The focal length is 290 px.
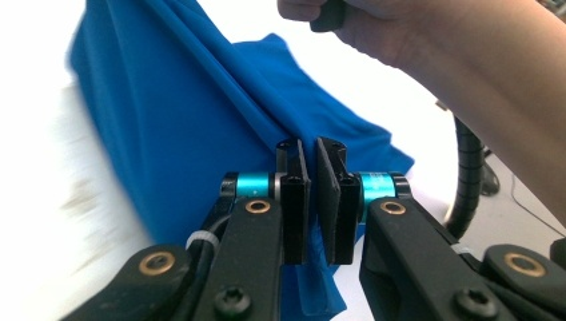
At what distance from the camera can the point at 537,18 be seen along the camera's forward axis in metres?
0.131

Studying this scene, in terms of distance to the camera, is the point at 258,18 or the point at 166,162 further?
the point at 258,18

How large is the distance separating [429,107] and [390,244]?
407mm

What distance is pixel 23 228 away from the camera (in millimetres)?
140

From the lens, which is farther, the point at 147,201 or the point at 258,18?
the point at 258,18

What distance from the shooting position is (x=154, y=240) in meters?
0.151

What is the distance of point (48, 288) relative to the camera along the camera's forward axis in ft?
0.423

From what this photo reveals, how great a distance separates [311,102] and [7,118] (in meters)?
0.235

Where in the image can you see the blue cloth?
(166,121)

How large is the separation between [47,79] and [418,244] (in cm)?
24.9

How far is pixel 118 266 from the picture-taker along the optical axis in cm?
14.4

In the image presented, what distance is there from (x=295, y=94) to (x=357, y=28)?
12.9cm

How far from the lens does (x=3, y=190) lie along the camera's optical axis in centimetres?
14.7

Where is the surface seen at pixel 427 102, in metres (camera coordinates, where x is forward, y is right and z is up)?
(0.423, 0.212, 0.085)

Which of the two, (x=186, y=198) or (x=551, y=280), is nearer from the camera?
(x=551, y=280)

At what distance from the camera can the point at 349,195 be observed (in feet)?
0.267

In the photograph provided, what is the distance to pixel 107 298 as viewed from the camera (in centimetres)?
5.0

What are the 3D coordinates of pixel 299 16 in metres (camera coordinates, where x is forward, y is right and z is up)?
(0.170, 0.010, 0.085)
